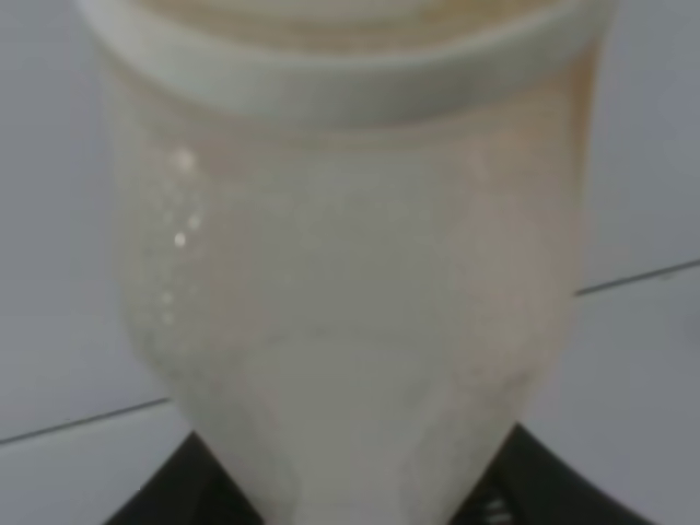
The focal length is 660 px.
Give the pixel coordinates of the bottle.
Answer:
[350,275]

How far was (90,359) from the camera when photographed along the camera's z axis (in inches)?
10.39

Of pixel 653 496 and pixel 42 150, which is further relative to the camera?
pixel 653 496

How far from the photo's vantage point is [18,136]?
206 millimetres

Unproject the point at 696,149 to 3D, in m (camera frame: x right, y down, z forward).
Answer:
(0.137, -0.043, 0.265)

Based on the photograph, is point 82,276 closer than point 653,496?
Yes

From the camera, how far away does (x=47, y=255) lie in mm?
235

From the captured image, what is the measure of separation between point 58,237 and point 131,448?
0.097 m

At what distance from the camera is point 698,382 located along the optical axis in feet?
1.054

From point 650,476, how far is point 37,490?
283 millimetres

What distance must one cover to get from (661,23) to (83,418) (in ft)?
0.871

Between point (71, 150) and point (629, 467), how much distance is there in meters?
0.289

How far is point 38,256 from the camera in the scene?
0.234 m

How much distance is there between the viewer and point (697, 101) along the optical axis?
24.7 cm

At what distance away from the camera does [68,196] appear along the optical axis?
0.735 feet

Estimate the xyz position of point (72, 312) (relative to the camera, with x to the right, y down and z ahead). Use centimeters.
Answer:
(-10.3, 2.0, 25.1)

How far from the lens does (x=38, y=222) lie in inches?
8.93
